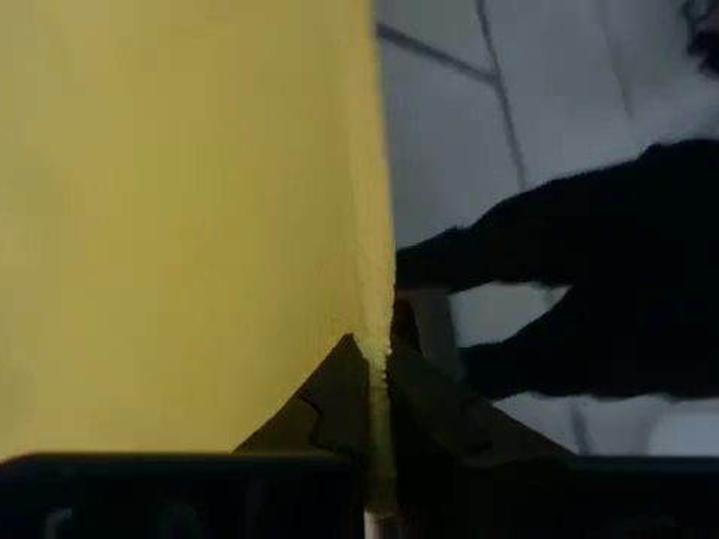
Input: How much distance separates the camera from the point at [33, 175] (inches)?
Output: Around 6.1 in.
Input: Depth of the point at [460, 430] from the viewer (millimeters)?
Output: Somewhere near 63 mm.
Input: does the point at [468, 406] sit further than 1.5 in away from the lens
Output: yes
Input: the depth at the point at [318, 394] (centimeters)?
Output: Depth: 7.3 cm.
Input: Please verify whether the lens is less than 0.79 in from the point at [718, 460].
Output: no
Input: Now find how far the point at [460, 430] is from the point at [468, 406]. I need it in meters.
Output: Just about 0.007 m.
